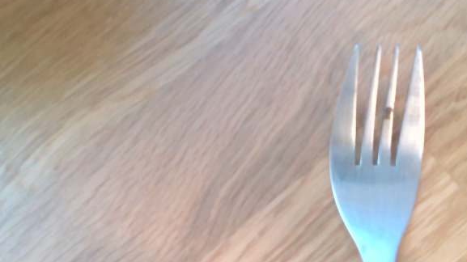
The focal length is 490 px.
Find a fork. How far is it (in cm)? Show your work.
Location: (376, 175)
Edges: (333, 195), (415, 201)
Size in pixels = √((415 − 333)² + (201 − 195)²) = 82 px
True size ≈ 2.5 cm
Depth = focal length × true size ÷ size in pixels = 490 × 2.5 ÷ 82 = 14.9 cm
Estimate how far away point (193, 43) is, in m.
0.157
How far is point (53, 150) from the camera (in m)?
0.152
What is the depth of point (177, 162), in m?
0.152
